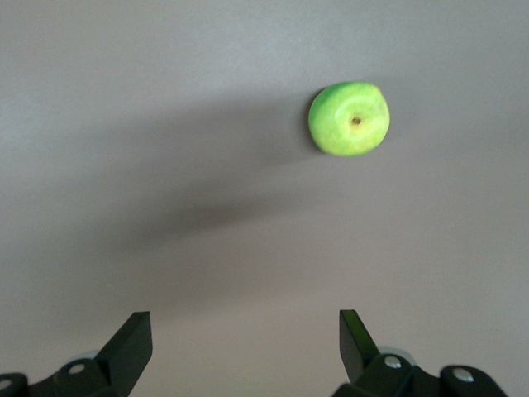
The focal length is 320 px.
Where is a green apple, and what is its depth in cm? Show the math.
Position in the image: (350, 112)
Edge pixels: (308, 119), (388, 119)
Size in pixels = 388 - 308 = 80 px
Physical size ≈ 8.2 cm
Depth = focal length × physical size / size in pixels = 320 × 8.2 / 80 = 32.8 cm
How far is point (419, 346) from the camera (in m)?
0.50
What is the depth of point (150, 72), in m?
0.35
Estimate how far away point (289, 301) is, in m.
0.46
